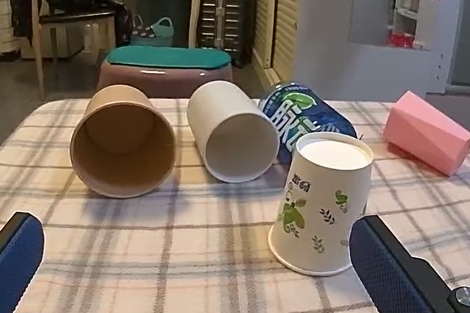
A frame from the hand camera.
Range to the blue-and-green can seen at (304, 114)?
~13.1 in.
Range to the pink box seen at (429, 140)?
~13.5 in.
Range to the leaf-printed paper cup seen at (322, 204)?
~8.6 in.
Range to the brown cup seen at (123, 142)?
~14.3 in.
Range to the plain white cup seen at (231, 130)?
~12.8 in.
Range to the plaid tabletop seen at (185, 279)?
~9.1 in.
